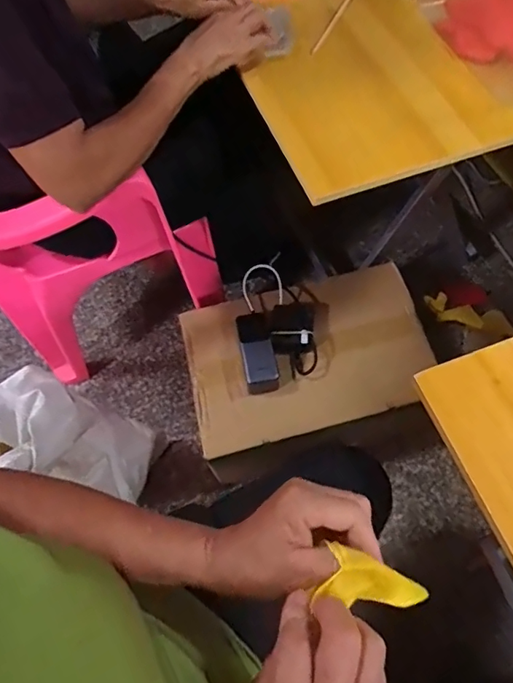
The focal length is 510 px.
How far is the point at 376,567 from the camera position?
1.050 feet

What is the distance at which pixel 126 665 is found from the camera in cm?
26.4

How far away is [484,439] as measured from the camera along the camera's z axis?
1.549ft

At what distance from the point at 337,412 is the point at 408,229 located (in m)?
0.559

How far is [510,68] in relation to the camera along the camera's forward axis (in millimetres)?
701

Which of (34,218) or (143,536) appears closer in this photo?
(143,536)

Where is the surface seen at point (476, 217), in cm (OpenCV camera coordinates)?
(53.2, -30.0, 118.5)

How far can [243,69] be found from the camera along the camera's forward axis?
689 millimetres

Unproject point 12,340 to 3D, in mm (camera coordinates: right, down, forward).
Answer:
(-541, -4, 1161)

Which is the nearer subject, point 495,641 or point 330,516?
point 330,516

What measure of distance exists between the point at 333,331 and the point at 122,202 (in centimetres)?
40.1

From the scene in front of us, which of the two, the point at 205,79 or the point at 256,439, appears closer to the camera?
the point at 205,79

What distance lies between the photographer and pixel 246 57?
689 mm

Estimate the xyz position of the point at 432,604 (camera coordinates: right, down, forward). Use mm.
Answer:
(299, 443, 847)

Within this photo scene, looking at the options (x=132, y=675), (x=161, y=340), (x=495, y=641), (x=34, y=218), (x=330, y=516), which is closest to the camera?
(x=132, y=675)

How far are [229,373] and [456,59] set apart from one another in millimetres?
595

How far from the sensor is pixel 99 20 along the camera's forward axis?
74.6 centimetres

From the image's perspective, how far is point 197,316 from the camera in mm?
921

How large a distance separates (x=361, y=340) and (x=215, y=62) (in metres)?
0.483

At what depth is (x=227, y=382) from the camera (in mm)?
854

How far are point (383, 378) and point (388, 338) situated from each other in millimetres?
69

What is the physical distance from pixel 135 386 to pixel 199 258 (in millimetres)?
313

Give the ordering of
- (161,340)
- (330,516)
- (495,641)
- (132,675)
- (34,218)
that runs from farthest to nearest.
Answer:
(161,340)
(495,641)
(34,218)
(330,516)
(132,675)
